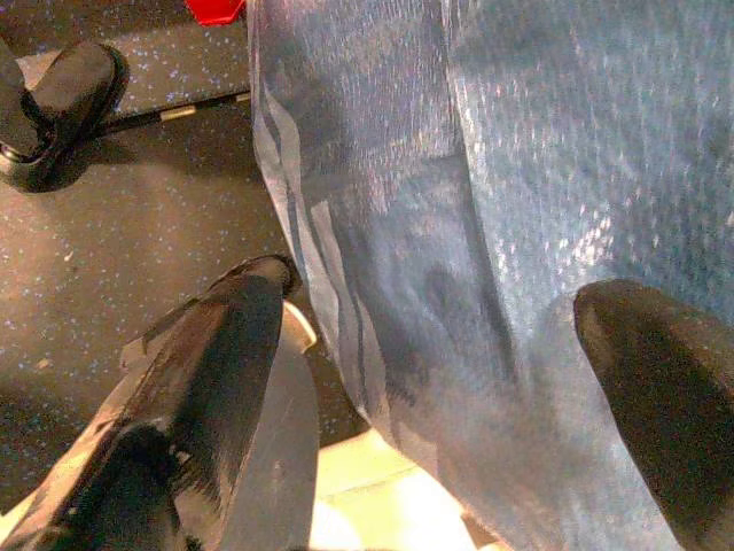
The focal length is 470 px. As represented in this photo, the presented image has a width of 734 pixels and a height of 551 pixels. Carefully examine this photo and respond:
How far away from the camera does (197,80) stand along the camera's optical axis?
1.879ft

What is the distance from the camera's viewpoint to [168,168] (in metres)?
0.58

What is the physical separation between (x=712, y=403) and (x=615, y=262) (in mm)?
49

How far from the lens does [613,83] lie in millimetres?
95

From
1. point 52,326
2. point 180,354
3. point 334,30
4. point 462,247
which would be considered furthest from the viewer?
point 52,326

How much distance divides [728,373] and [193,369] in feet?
0.24

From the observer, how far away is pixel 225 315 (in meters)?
0.08

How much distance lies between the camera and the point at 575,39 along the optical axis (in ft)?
0.32

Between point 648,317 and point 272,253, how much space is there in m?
0.56

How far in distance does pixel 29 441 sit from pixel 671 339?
0.74 m

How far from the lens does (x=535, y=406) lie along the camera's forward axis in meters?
0.14

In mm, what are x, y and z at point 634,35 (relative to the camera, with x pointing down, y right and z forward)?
(-46, 52, 90)

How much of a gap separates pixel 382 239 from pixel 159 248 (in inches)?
19.18

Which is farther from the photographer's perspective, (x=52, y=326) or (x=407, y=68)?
(x=52, y=326)

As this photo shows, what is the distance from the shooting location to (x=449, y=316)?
0.17m

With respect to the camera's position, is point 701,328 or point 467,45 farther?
point 467,45

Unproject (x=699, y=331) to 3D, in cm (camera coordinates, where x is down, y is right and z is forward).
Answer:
(0.9, 5.1, 7.2)

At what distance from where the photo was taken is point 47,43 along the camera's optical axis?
21.32 inches

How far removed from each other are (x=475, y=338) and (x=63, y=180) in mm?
594

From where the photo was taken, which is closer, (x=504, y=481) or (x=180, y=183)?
(x=504, y=481)

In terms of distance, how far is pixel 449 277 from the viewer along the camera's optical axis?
0.16m

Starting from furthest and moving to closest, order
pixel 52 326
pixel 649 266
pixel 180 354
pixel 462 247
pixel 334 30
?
pixel 52 326, pixel 334 30, pixel 462 247, pixel 649 266, pixel 180 354

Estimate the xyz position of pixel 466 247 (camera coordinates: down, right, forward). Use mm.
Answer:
(-7, 31, 145)
